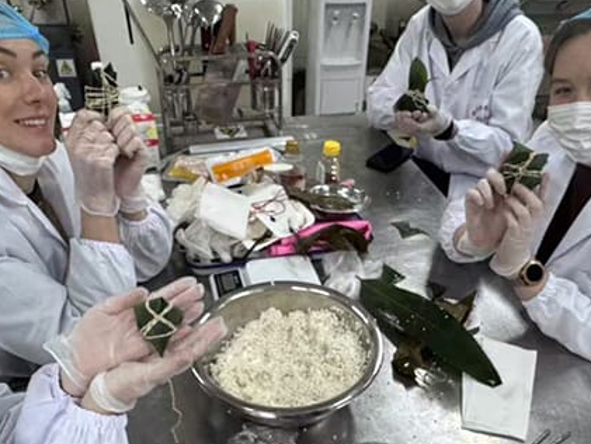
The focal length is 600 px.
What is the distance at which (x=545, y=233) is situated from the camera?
2.00m

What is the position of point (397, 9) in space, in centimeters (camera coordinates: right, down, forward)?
(85, -165, 528)

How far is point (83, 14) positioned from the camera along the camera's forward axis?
4.87 metres

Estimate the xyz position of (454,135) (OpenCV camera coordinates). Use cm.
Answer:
(66, -33, 257)

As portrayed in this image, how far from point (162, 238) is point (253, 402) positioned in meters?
0.79

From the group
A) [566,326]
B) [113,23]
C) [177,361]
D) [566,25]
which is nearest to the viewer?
[177,361]

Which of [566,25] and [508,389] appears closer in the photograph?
[508,389]

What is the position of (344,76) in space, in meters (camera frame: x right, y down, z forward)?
(0.37, -0.99, 4.62)

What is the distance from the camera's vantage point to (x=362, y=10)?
448 centimetres

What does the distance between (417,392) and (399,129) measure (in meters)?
1.41

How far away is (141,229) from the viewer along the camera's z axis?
1.85 metres

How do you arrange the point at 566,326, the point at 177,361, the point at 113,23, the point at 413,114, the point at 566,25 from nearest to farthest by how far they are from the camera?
the point at 177,361
the point at 566,326
the point at 566,25
the point at 413,114
the point at 113,23

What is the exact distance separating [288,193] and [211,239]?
36cm

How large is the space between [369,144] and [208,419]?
1622 mm

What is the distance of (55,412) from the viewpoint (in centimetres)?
109

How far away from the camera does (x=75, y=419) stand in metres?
1.05

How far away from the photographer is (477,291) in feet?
5.49

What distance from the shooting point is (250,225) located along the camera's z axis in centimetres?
186

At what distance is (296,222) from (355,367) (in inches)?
25.4

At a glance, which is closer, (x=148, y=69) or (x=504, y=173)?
(x=504, y=173)

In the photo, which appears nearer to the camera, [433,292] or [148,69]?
[433,292]

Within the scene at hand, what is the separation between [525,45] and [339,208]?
53.6 inches

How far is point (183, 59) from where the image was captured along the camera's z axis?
2.36 m
